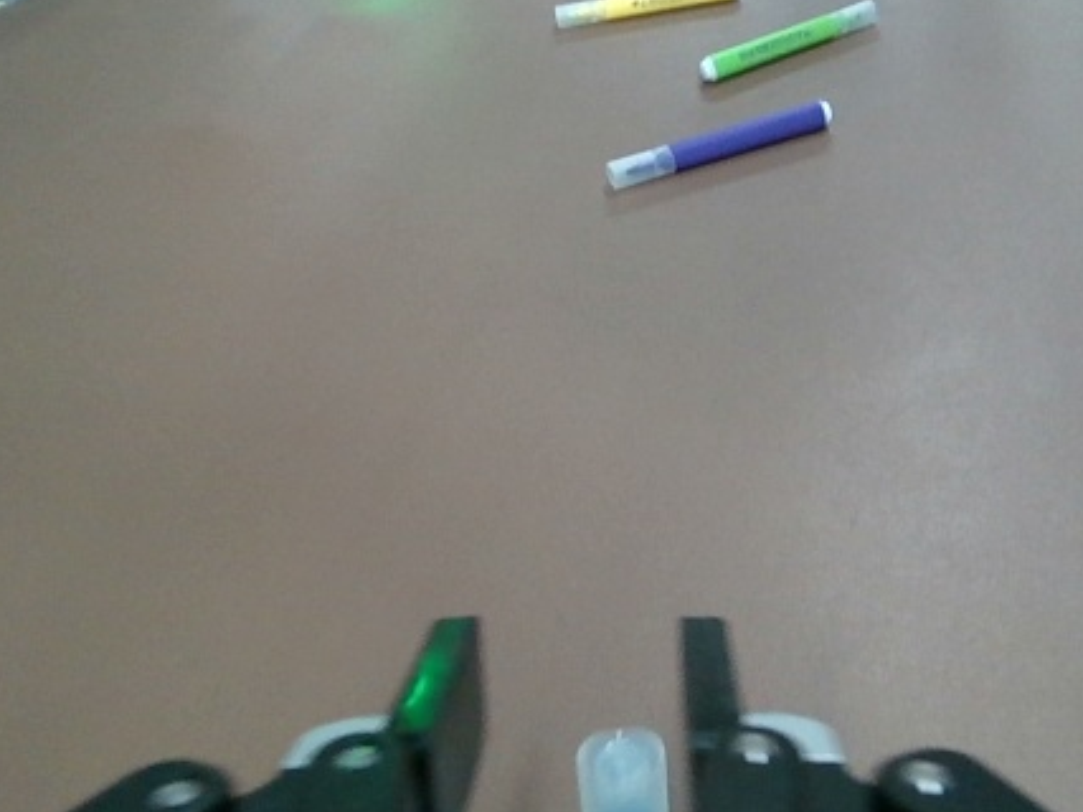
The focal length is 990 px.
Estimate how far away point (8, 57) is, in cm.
75.3
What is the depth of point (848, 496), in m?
0.363
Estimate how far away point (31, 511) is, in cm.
39.5
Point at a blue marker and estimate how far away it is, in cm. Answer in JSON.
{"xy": [706, 148], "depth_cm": 53.6}
